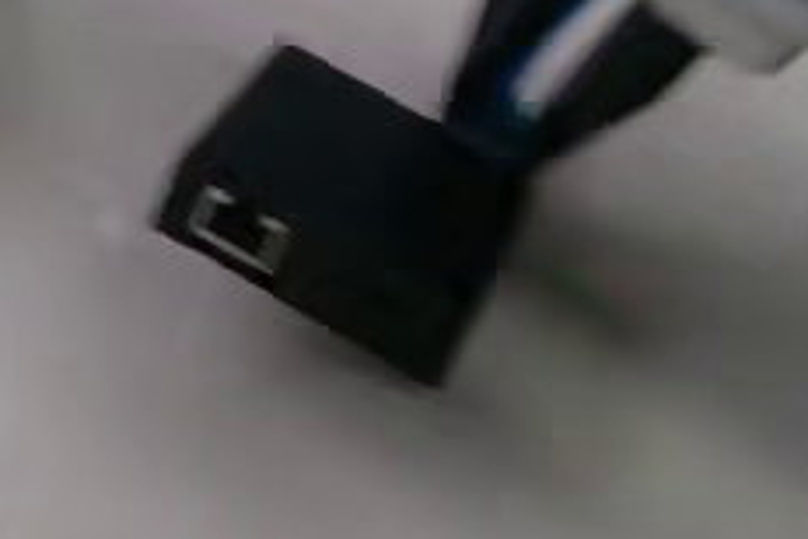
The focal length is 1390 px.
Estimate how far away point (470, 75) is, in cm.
25.3
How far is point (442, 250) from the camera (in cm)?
22.5
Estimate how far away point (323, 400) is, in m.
0.228
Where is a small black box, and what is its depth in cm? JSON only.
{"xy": [323, 194], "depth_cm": 22.6}
